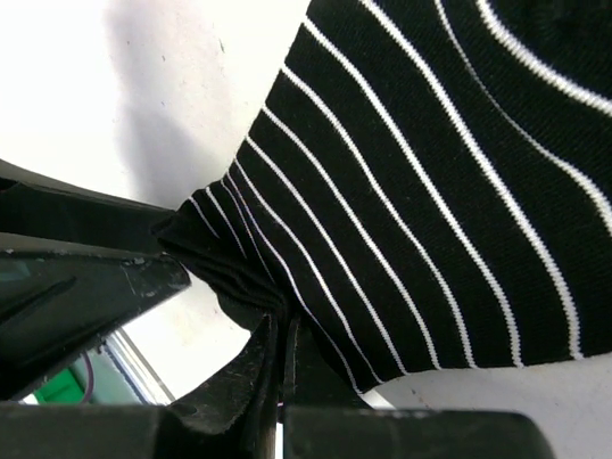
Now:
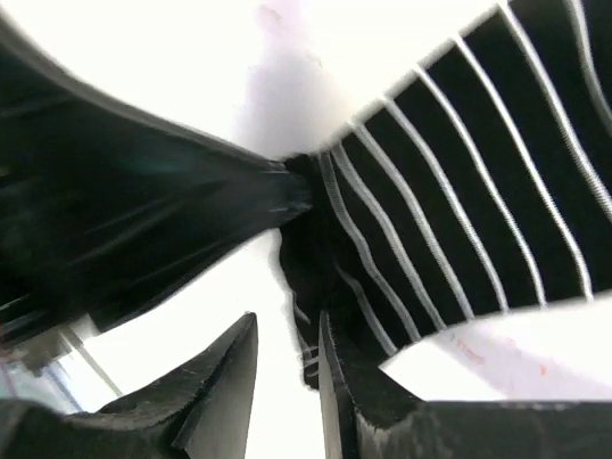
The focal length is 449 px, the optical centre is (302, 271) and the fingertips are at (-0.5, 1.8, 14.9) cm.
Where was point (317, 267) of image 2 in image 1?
[251, 303]
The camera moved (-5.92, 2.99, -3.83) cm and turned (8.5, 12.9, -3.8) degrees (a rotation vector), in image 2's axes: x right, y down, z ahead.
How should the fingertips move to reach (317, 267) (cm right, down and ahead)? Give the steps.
Match in image 1: (251, 303)
Lens distortion: small
Corrected for the turn = (251, 303) rotated by (-8.5, -12.9, 3.8) degrees = (137, 368)
Shift in x = 137 − 317 = -180 px
Pixels from centre = 137 − 302 = -165 px
Depth = (focal length × move right − pixels from centre × move ahead) / shift = (449 × (-5.92) − (-165) × (-3.83)) / (-180) = (-2658.08 − 631.95) / (-180) = -3290.03 / (-180) = 18.3 cm
Right of the camera = (x − centre x) × depth / focal length = (317 − 302) × 18.3 / 449 = 0.6 cm
Down from the camera = (y − centre y) × depth / focal length = (267 − 271) × 18.3 / 449 = -0.2 cm
Offset = (right, down, depth) − fingertips = (0.6, -0.2, 18.3) − (-0.5, 1.8, 14.9) = (1.1, -2.0, 3.4) cm
Between the fingers? no
